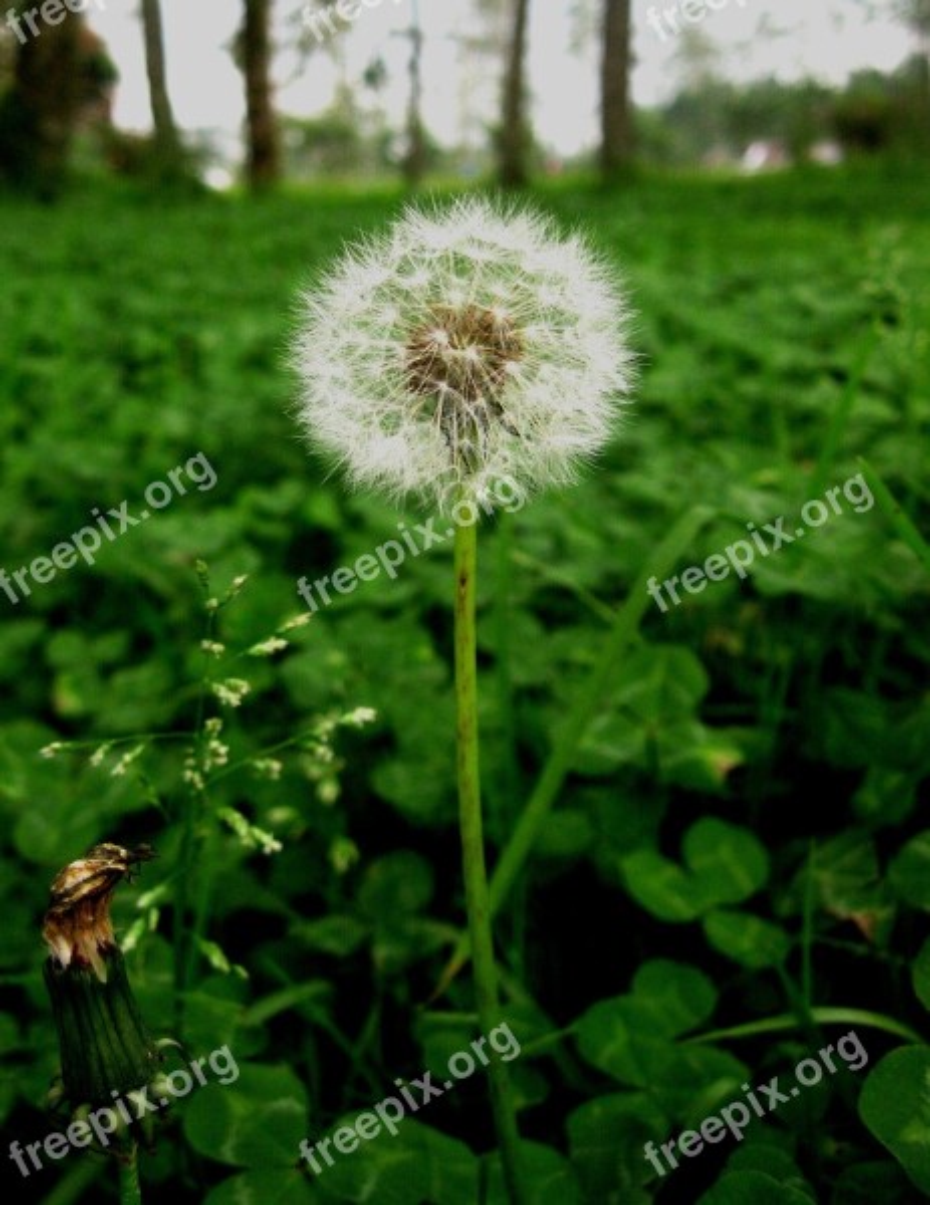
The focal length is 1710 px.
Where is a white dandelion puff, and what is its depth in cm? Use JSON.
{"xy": [462, 356], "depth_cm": 20.9}
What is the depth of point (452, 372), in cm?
20.9
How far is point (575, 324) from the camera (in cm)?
23.1
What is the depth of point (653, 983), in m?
0.270
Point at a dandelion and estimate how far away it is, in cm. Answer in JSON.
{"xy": [99, 1001], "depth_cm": 18.6}
